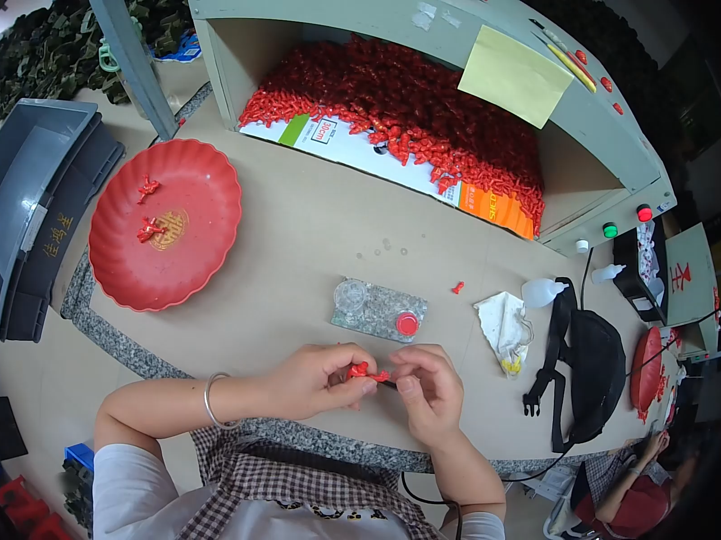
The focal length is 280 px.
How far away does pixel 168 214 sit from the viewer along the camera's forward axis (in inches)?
13.15

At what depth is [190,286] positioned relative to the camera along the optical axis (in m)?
0.321

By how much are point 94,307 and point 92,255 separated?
9.5 centimetres

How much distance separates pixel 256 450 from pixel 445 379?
0.341 meters

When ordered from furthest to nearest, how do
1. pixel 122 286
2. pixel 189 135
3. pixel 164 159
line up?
pixel 189 135 > pixel 164 159 > pixel 122 286

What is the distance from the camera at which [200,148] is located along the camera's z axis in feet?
1.059

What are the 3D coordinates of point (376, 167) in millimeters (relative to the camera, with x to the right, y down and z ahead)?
(26, -154, 400)

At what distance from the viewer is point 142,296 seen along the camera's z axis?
293 mm

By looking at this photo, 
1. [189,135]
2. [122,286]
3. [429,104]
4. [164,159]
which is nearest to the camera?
[122,286]

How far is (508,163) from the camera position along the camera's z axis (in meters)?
0.450

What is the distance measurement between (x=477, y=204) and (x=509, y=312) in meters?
0.181

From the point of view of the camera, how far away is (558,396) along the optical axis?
385 millimetres

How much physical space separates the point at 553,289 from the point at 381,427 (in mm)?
325

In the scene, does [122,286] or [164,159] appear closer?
[122,286]

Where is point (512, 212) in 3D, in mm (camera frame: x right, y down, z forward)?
(276, -99, 438)

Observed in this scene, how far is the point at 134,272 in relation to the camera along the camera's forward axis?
30.9cm

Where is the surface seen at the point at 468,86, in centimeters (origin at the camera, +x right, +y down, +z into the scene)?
(10.9, -17.4, 21.0)

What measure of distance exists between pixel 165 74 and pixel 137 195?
0.351 meters

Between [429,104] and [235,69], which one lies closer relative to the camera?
[235,69]

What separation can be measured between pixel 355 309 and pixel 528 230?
349mm

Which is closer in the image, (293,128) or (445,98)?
(293,128)

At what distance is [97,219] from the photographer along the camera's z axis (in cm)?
27.5

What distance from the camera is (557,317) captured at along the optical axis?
0.408 metres
